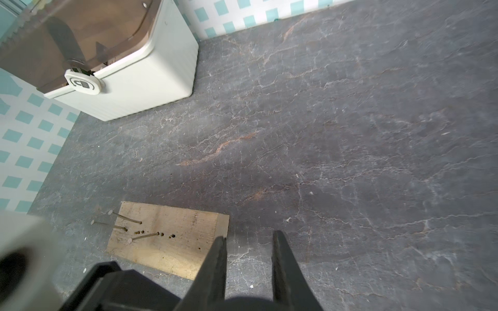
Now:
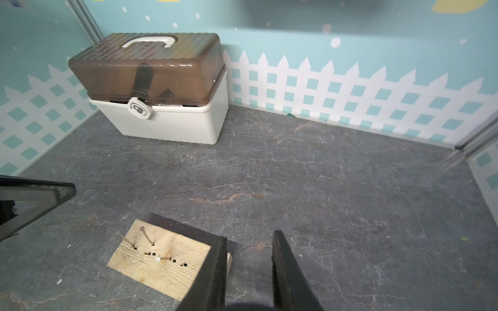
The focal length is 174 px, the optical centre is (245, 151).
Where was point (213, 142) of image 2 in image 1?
[188, 93]
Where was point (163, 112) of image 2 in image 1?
[109, 76]
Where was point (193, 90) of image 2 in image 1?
[117, 27]
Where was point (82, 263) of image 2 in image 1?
[98, 251]
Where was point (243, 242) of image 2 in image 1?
[239, 194]
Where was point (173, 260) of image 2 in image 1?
[162, 234]
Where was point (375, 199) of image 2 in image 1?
[418, 85]
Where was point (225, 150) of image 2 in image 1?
[204, 98]
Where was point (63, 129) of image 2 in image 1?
[63, 136]
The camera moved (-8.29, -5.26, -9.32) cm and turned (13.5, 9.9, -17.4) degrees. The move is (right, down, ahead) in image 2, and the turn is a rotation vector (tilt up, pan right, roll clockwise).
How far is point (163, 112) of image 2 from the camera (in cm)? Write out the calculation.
In image 1: (109, 76)
Lens distortion: small, but non-square pixels can throw off triangulation
Estimated depth: about 41.7 cm
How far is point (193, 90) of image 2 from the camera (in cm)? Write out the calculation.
In image 1: (117, 27)
Lens distortion: small, but non-square pixels can throw off triangulation
Estimated depth: about 37.4 cm
